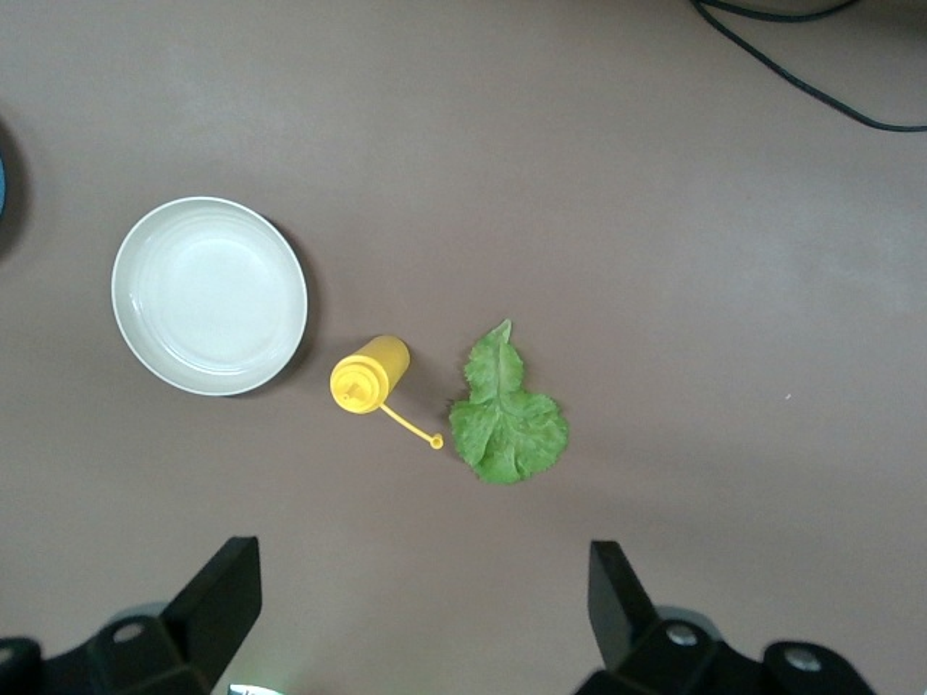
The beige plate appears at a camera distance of 58 cm.
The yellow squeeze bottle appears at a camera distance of 43 cm.
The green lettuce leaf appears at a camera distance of 57 cm.
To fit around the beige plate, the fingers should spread 20 cm.
